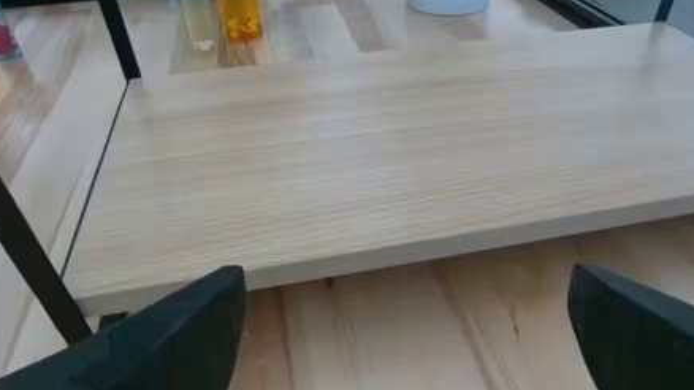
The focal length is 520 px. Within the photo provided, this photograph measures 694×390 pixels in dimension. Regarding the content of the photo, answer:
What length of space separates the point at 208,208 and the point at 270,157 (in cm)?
4.9

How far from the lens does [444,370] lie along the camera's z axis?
228 mm

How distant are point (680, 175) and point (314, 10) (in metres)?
0.457

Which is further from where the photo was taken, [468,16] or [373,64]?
[468,16]

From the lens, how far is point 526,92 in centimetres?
34.1

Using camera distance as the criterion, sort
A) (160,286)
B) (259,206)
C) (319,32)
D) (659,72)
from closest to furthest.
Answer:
(160,286), (259,206), (659,72), (319,32)

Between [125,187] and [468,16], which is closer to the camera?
[125,187]

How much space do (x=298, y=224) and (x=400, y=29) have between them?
0.379m

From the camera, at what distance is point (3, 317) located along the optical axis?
0.850ft

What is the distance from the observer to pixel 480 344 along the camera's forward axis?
0.778 ft

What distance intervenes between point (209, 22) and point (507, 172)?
37.6cm

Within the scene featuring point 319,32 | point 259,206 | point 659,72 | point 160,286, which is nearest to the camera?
point 160,286

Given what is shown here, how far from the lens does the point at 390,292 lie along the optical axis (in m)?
0.263

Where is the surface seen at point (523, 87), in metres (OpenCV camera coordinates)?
(0.120, -0.073, 0.345)

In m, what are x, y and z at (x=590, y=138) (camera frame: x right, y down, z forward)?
(0.142, -0.033, 0.294)

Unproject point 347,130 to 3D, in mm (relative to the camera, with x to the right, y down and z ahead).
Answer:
(1, -38, 306)

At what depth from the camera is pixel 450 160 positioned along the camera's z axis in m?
0.279

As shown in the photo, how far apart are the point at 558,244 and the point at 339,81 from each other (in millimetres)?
178

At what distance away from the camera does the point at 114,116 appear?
32.6 centimetres

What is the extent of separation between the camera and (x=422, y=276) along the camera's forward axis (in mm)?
271

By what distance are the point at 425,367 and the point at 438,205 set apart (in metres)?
0.076

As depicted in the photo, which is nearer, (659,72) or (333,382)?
(333,382)

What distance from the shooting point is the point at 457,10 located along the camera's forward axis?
589mm
